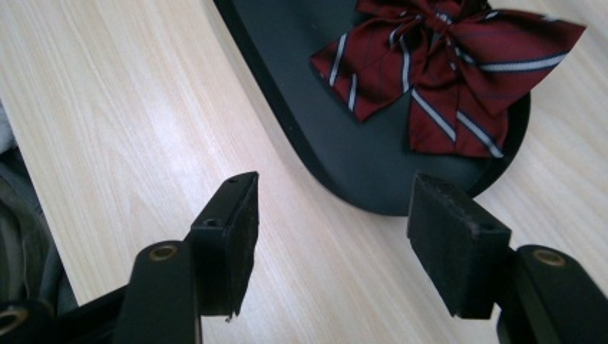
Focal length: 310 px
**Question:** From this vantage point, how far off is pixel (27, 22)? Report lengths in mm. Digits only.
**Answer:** 271

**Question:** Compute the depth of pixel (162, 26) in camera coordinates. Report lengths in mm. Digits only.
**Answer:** 258

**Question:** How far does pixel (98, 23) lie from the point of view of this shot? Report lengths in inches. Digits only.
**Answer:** 10.4

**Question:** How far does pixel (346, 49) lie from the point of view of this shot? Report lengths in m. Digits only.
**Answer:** 0.230

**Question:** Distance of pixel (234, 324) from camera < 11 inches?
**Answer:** Yes.

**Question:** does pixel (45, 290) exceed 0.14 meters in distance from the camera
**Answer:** Yes.

